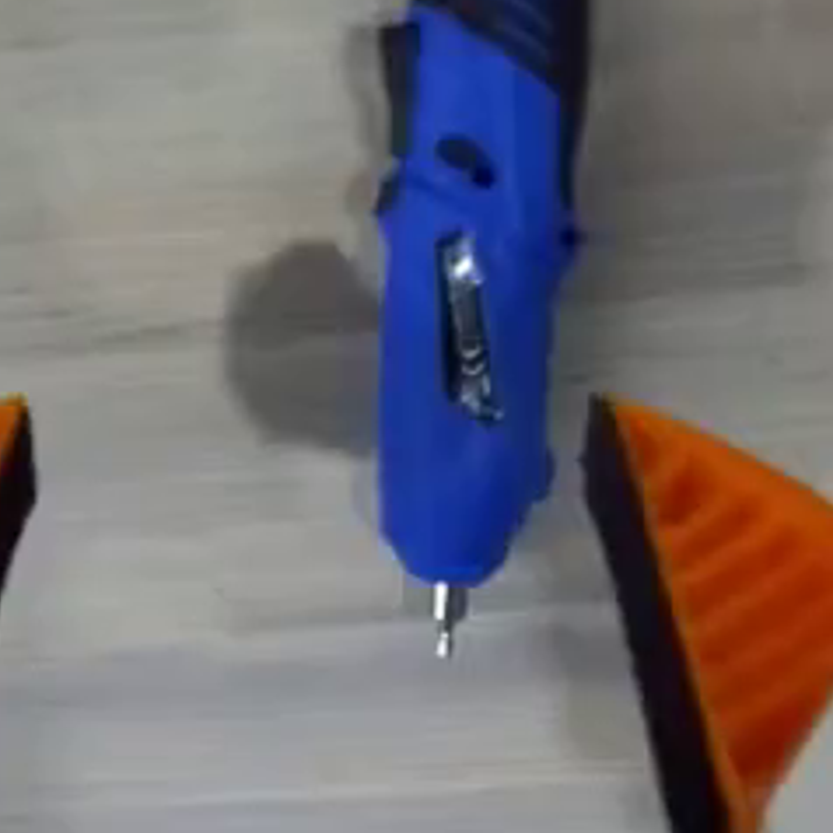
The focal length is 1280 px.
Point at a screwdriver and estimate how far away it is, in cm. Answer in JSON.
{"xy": [484, 50], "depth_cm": 32.3}
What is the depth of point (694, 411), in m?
0.370
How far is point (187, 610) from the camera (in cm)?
39.7
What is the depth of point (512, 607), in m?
0.385
